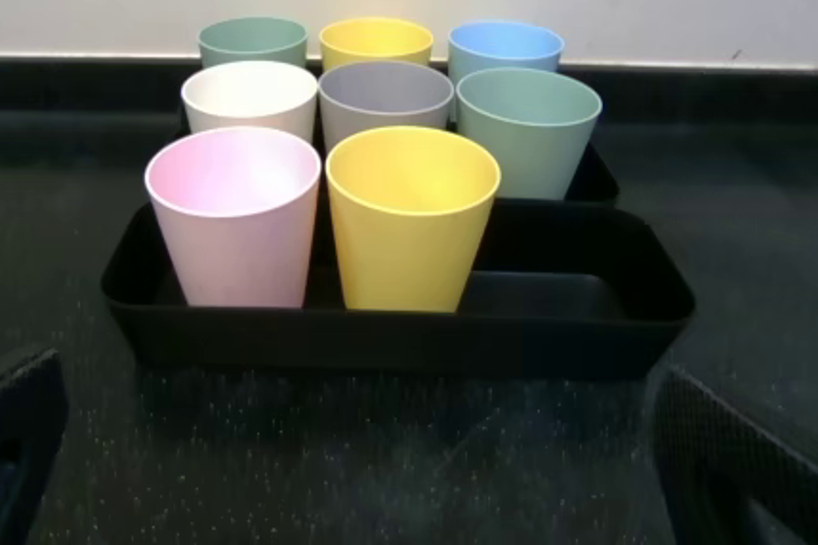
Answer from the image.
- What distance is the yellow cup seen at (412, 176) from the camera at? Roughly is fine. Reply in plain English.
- In camera coordinates, the yellow cup seen at (412, 176) has a depth of 313 millimeters.
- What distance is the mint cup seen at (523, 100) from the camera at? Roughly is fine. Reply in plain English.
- In camera coordinates, the mint cup seen at (523, 100) has a depth of 396 millimeters.
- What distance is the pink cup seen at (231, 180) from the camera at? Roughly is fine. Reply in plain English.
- In camera coordinates, the pink cup seen at (231, 180) has a depth of 309 millimeters.
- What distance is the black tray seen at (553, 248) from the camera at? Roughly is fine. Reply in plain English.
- In camera coordinates, the black tray seen at (553, 248) has a depth of 344 millimeters.
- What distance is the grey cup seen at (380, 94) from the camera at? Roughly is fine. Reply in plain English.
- In camera coordinates, the grey cup seen at (380, 94) has a depth of 406 millimeters.
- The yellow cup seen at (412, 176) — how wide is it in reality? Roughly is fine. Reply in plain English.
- The yellow cup seen at (412, 176) is roughly 65 millimeters across.
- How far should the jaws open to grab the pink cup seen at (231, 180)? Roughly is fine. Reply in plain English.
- The span of the pink cup seen at (231, 180) from edge to edge is 66 millimeters.
